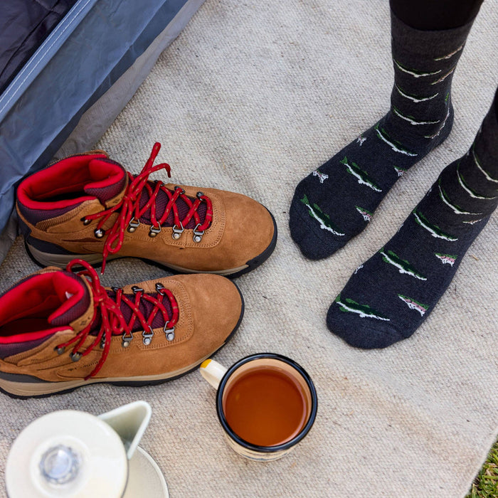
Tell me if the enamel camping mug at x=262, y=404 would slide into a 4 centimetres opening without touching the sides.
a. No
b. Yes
a. No

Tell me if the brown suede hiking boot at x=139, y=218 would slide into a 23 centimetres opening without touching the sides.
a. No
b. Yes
b. Yes

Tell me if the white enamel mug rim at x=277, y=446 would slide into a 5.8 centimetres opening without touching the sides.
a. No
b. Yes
a. No

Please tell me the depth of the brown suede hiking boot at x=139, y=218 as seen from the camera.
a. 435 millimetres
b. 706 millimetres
b. 706 millimetres

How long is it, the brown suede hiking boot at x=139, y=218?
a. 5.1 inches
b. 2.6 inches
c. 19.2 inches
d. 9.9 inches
d. 9.9 inches

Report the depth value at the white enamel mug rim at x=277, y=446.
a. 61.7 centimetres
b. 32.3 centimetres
a. 61.7 centimetres

